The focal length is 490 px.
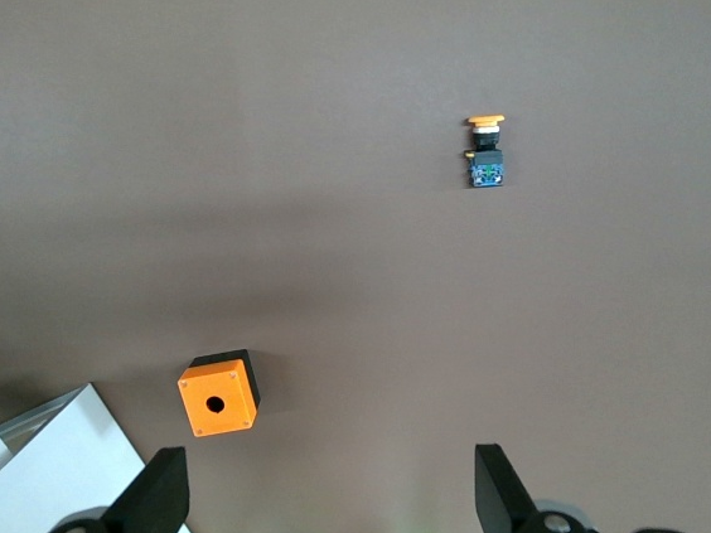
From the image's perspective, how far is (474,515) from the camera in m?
0.69

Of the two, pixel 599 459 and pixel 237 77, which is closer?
pixel 237 77

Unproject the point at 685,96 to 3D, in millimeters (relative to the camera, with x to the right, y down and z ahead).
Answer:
(371, -192, 542)

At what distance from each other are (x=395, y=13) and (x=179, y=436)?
0.59 metres

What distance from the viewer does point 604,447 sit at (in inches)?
25.82

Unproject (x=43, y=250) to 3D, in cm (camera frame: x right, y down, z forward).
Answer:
(-37.7, -2.0, 59.2)

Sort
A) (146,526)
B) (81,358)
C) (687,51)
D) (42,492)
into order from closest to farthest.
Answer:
(146,526) < (42,492) < (687,51) < (81,358)

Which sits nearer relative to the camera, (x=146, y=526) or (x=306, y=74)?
(x=146, y=526)

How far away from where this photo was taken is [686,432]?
25.57 inches

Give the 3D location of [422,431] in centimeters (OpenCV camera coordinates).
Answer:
(9.1, 22.3, 65.1)

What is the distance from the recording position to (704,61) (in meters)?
0.53

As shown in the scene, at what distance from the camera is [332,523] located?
69.0 cm

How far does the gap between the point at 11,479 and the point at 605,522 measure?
74.6 centimetres

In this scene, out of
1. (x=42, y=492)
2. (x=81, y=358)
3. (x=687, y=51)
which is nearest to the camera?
(x=42, y=492)

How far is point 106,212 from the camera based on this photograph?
580mm

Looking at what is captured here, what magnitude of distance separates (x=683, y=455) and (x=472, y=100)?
1.858 feet

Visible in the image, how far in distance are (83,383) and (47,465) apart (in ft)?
0.46

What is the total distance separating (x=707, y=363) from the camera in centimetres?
62.3

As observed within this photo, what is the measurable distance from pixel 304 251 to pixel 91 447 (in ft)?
1.14

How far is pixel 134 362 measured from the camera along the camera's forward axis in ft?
2.06

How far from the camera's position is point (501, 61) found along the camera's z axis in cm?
53.4

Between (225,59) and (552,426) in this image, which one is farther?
(552,426)

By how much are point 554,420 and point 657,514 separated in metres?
0.23
